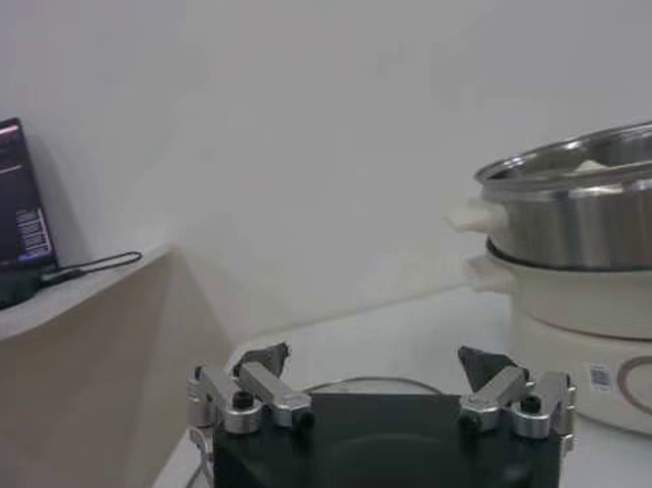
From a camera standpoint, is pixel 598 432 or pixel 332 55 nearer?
pixel 598 432

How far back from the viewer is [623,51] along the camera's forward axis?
2.099ft

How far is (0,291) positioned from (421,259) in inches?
23.14

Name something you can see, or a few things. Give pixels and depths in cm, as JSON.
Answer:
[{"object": "steamer", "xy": [635, 199], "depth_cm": 27.6}]

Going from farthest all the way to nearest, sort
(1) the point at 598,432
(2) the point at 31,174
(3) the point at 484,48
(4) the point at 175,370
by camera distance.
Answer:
(4) the point at 175,370, (2) the point at 31,174, (3) the point at 484,48, (1) the point at 598,432

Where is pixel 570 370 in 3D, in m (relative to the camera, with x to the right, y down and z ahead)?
(0.207, 0.108, 0.354)

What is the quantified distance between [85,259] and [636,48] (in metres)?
0.981

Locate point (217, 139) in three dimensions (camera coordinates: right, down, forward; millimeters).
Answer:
(-179, -173, 740)

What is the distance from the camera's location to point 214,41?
70.9 cm

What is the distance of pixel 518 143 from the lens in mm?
687

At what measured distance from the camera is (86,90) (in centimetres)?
74.9

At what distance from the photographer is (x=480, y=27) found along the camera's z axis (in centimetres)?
65.8

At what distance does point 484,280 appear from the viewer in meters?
0.409

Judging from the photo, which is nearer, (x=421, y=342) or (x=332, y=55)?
(x=421, y=342)

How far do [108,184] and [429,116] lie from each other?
557mm

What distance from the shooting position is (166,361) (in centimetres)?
83.6

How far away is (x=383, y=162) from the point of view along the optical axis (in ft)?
2.356

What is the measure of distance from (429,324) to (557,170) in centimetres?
28.8
